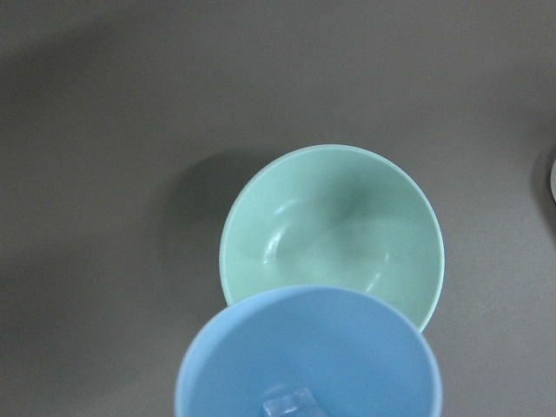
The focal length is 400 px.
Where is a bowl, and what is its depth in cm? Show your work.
Pixel: (334, 342)
Edge pixels: (187, 350), (431, 350)
Apparent size = 431 − 187 = 244 px
Real size ≈ 9.5 cm
Depth = focal length × real size / apparent size = 400 × 9.5 / 244 = 15.6 cm
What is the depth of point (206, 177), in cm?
27.9
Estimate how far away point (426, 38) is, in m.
0.32
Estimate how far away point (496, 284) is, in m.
0.30
